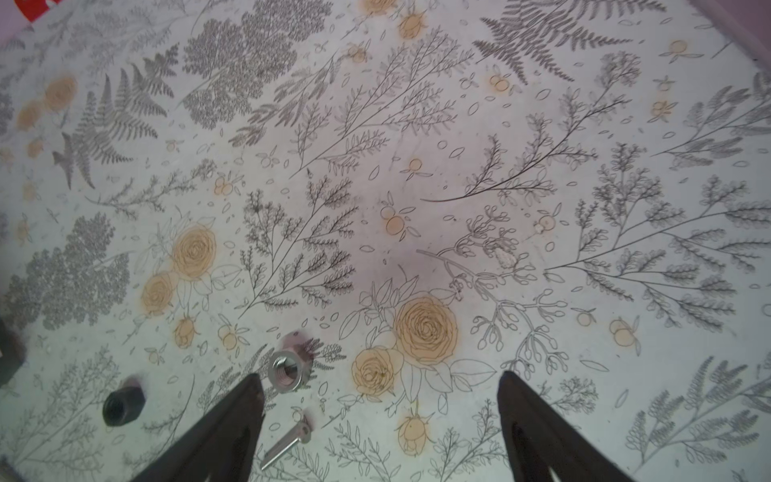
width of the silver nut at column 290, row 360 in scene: 3 cm
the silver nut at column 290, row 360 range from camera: 18 cm
